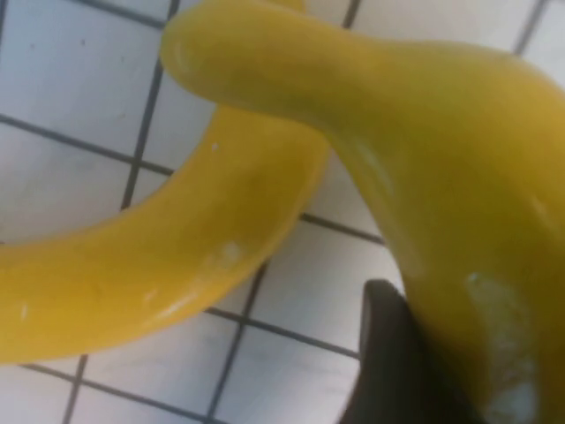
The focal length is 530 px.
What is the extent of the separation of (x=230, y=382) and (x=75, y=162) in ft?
0.316

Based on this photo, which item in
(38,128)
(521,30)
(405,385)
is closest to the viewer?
(405,385)

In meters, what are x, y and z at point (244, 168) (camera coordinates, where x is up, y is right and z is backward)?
(0.016, -0.010, -0.154)

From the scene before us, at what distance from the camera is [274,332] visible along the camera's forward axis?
0.627 ft

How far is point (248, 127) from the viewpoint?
0.153 metres

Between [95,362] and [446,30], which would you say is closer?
[446,30]

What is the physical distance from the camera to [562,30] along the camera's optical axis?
157mm

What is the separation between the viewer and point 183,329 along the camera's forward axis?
194 mm

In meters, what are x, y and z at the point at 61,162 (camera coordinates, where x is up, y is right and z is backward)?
(0.021, -0.077, -0.190)

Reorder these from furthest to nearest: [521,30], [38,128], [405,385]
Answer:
[38,128] → [521,30] → [405,385]

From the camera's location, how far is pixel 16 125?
18.7cm

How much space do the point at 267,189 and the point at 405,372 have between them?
86 millimetres

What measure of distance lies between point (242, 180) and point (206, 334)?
0.222 ft

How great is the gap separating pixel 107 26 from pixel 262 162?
7.3 centimetres

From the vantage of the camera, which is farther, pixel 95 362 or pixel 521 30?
pixel 95 362

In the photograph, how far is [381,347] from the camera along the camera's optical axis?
86 millimetres

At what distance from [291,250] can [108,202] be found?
0.067 meters

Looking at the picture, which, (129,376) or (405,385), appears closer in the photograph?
(405,385)

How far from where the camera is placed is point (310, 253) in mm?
183

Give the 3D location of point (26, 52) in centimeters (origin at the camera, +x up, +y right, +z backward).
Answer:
(5.7, -8.5, -18.0)

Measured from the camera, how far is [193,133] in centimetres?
17.9

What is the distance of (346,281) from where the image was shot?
0.184 m
